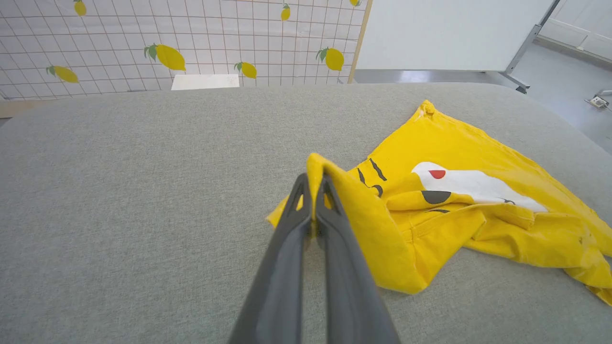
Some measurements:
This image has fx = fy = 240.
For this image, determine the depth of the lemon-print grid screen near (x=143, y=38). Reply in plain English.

The range from the camera to the lemon-print grid screen near (x=143, y=38) is 71.8 centimetres.

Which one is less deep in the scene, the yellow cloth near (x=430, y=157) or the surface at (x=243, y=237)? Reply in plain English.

Comparing the yellow cloth near (x=430, y=157) with the surface at (x=243, y=237), the nearer to the camera is the surface at (x=243, y=237).

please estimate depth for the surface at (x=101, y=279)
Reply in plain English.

The surface at (x=101, y=279) is at a depth of 18.5 centimetres.

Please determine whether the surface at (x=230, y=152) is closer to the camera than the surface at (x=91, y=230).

No

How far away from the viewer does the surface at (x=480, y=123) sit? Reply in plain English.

The distance between the lens and the surface at (x=480, y=123) is 40.8 centimetres.

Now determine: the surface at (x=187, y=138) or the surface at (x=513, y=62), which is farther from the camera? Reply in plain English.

Out of the surface at (x=187, y=138) and the surface at (x=513, y=62), the one further from the camera is the surface at (x=513, y=62).

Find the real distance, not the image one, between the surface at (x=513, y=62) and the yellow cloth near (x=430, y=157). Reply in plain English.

In the real scene, the surface at (x=513, y=62) and the yellow cloth near (x=430, y=157) are separated by 170.7 centimetres, point to point.

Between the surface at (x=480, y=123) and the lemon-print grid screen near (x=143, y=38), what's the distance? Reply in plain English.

Between the surface at (x=480, y=123) and the lemon-print grid screen near (x=143, y=38), the distance is 94.1 centimetres.

